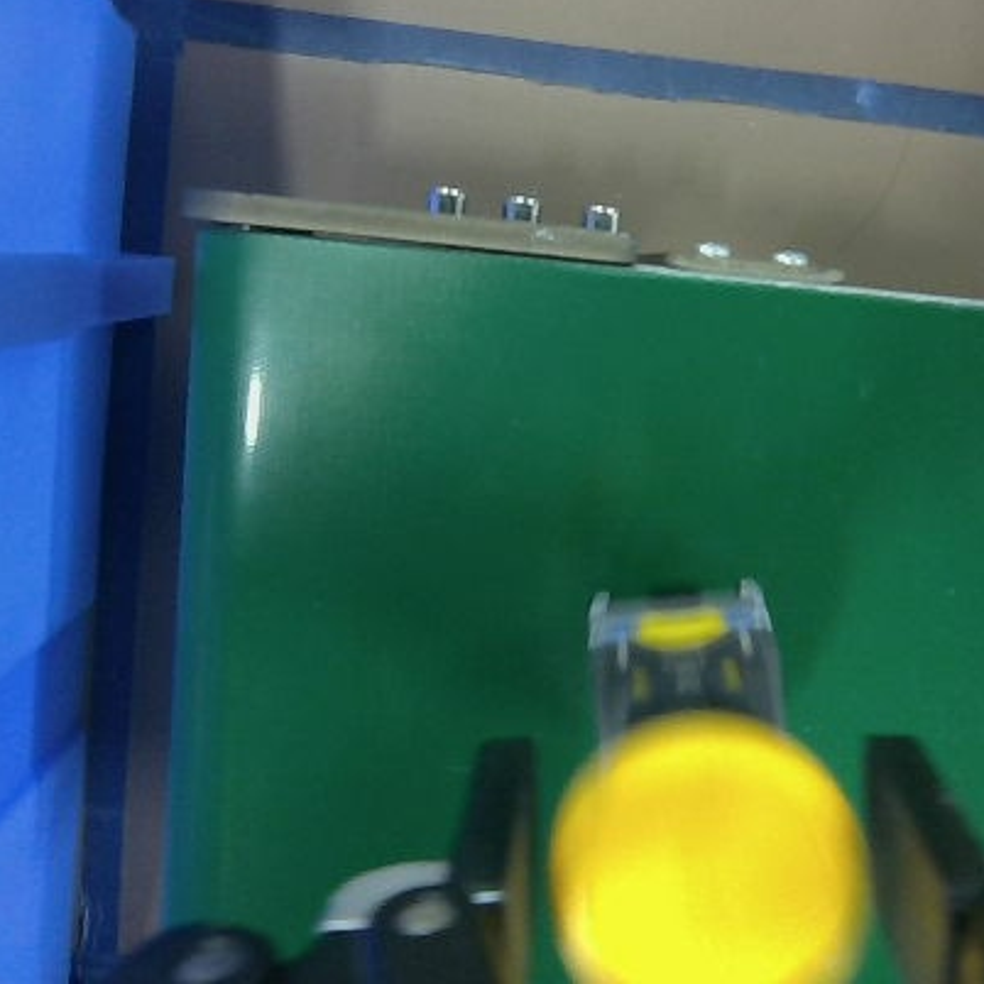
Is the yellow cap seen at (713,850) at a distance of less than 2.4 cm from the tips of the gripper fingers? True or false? True.
